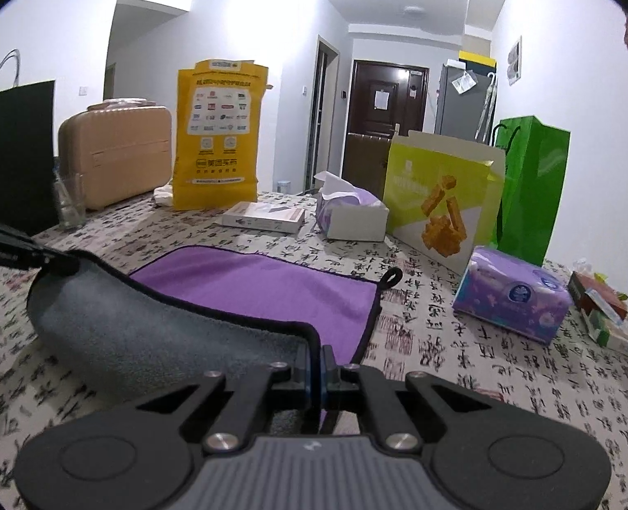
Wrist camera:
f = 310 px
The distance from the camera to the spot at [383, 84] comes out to 417cm.
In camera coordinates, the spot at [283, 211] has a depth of 55cm.
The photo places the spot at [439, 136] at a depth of 45cm.
